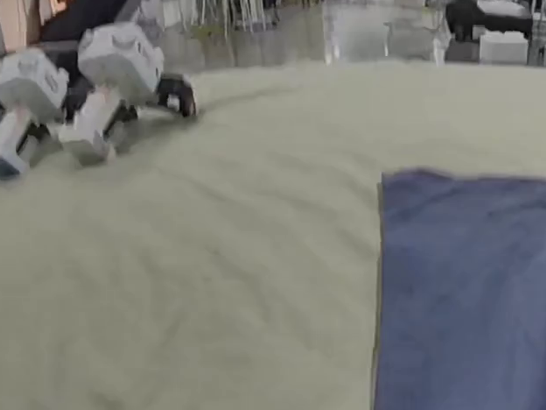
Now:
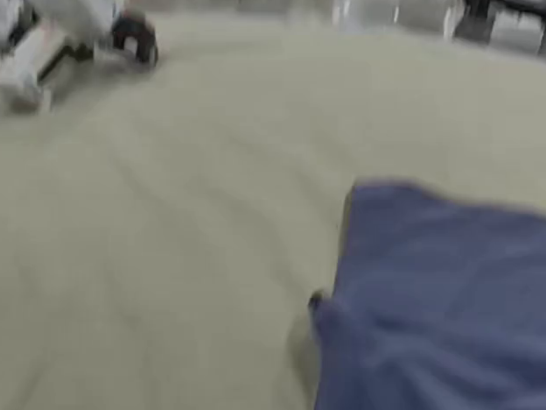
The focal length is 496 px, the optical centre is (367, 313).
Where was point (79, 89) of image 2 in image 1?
[136, 141]
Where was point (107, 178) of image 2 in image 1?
[190, 196]
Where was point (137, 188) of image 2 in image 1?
[217, 199]
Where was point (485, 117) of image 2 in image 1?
[476, 119]
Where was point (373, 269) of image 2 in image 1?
[402, 228]
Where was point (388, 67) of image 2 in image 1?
[390, 92]
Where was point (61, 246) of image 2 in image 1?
[170, 241]
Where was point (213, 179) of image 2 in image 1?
[275, 187]
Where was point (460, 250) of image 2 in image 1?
[468, 208]
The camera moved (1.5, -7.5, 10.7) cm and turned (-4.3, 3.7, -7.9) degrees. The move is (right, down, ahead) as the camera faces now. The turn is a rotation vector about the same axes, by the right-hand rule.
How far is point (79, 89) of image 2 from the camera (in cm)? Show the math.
Match in image 1: (136, 141)
Lens distortion: too large to triangulate
Estimated depth ≈ 50.5 cm
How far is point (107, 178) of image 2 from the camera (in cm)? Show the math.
Match in image 1: (190, 196)
Lens distortion: too large to triangulate
Estimated depth ≈ 35.3 cm
